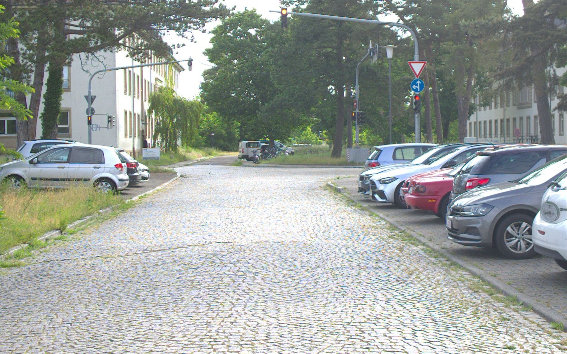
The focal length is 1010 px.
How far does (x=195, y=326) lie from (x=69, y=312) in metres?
1.51

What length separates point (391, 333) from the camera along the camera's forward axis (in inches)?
316

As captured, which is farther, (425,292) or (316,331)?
(425,292)

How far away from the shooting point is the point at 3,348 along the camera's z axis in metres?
7.56

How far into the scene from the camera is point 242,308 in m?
9.22

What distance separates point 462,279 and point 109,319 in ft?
15.6

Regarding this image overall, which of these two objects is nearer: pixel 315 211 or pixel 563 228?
pixel 563 228

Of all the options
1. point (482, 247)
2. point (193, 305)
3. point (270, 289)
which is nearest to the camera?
point (193, 305)

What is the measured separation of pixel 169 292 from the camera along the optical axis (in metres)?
10.3

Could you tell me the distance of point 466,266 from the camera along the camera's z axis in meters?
13.1

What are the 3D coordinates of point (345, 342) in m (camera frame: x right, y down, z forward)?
(0.49, 1.28, 7.67)

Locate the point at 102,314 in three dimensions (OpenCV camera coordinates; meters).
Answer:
(-1.60, 1.25, 9.01)

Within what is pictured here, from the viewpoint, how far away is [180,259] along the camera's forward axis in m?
13.0

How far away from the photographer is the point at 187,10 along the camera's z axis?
152 feet

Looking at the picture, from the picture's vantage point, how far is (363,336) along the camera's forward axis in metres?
7.94

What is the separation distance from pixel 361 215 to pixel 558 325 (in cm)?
1269

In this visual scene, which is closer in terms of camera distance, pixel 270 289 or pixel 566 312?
pixel 566 312

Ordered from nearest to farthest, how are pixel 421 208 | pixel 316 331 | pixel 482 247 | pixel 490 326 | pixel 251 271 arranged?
pixel 316 331, pixel 490 326, pixel 251 271, pixel 482 247, pixel 421 208

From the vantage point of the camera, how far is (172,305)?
9.38m

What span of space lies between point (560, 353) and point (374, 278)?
386cm

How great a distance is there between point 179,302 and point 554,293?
398 centimetres

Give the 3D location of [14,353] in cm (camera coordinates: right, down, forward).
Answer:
(-195, 131, 739)

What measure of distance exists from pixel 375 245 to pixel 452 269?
8.22 ft
